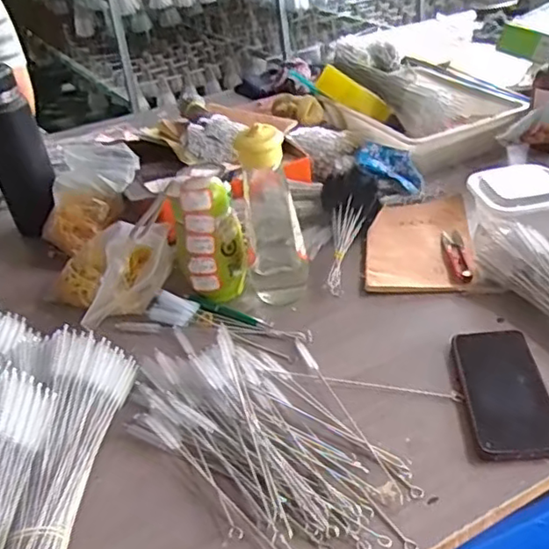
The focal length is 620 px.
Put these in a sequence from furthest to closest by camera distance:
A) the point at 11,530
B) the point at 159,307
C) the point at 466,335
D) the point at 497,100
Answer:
the point at 497,100 > the point at 159,307 > the point at 466,335 > the point at 11,530

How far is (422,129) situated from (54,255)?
0.60 metres

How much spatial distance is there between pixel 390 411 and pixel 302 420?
0.08 meters

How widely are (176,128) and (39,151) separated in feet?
0.71

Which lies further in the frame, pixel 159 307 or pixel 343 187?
pixel 343 187

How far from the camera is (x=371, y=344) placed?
659 millimetres

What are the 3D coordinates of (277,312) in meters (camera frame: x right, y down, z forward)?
(0.004, 0.046, 0.736)

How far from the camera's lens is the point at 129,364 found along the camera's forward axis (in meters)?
0.64

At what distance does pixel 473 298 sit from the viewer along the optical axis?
2.292 feet

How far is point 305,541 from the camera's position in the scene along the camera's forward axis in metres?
0.46

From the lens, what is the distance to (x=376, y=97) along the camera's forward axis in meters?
1.10

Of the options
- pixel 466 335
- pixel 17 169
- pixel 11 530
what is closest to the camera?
pixel 11 530

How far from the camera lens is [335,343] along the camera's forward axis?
664 mm

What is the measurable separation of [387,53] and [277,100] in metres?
0.43

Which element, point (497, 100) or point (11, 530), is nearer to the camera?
point (11, 530)

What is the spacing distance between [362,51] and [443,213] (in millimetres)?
754

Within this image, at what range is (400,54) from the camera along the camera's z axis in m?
1.46

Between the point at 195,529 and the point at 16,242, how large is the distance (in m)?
0.65

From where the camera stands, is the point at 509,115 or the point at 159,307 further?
the point at 509,115

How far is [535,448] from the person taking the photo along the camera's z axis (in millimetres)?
502

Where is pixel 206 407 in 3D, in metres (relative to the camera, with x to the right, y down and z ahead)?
(-0.064, 0.127, 0.591)

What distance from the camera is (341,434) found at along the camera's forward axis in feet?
1.83

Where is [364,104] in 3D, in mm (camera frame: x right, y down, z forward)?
(162, -298, 1106)
